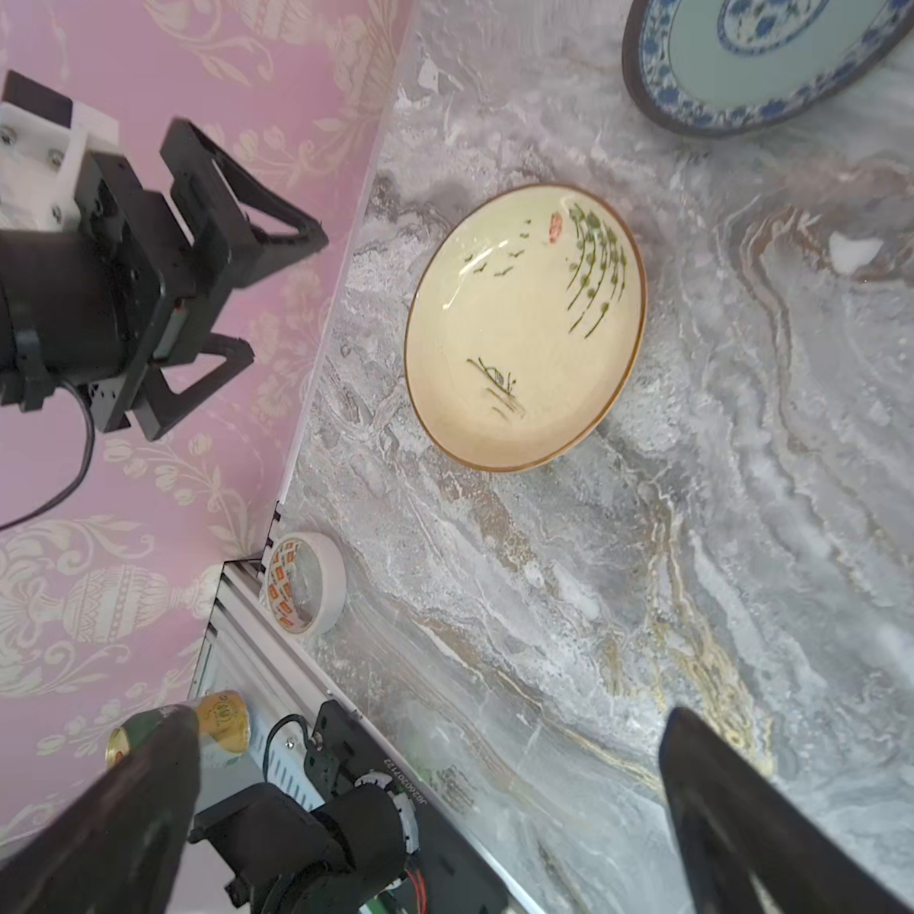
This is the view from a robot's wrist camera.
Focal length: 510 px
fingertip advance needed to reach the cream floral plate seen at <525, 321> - 29.8 centimetres.
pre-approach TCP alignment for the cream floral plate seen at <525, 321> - 7.0 centimetres to the right / 0.1 centimetres up.
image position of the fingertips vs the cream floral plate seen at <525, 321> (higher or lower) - Lower.
